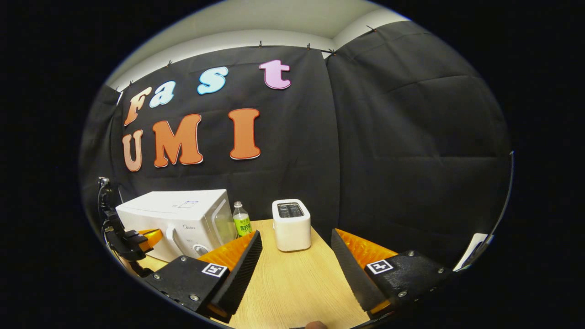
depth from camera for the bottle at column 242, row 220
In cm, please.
about 50.1 centimetres
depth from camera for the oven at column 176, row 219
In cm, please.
about 25.4 centimetres
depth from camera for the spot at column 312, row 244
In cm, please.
about 48.7 centimetres
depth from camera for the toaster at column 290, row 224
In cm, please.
about 43.4 centimetres
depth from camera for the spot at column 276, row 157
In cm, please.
about 80.1 centimetres
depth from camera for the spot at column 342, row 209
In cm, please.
about 92.0 centimetres
